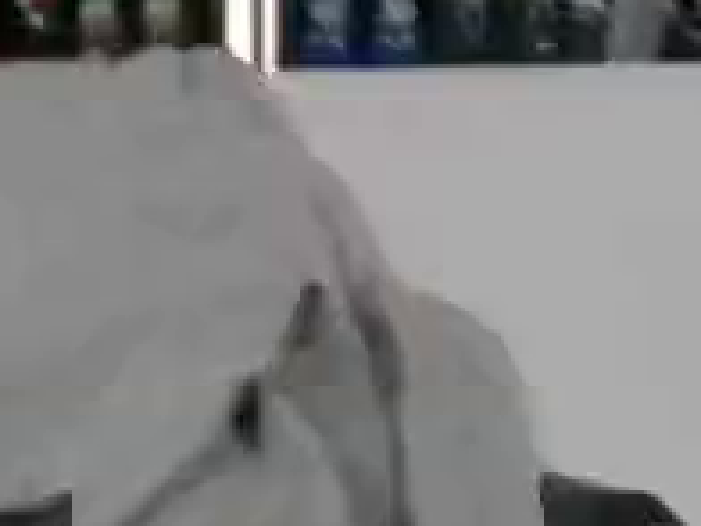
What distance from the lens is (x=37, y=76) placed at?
0.527 metres

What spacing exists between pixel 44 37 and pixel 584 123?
0.888 meters

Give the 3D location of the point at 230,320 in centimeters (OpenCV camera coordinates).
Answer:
(-3.7, 1.8, 36.3)

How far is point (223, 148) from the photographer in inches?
18.53

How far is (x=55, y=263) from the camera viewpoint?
0.396 m

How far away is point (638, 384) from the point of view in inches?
14.14

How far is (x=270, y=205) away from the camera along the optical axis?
1.410ft

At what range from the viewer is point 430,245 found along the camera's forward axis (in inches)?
16.80

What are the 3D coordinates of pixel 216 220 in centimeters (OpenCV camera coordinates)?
(-4.9, -1.5, 42.4)

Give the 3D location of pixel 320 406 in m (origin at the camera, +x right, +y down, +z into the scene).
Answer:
(-0.009, 0.041, 0.338)

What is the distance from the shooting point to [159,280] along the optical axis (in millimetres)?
388

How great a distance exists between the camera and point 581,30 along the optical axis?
4.438 ft

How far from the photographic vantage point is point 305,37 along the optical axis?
1321 millimetres

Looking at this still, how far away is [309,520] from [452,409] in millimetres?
61
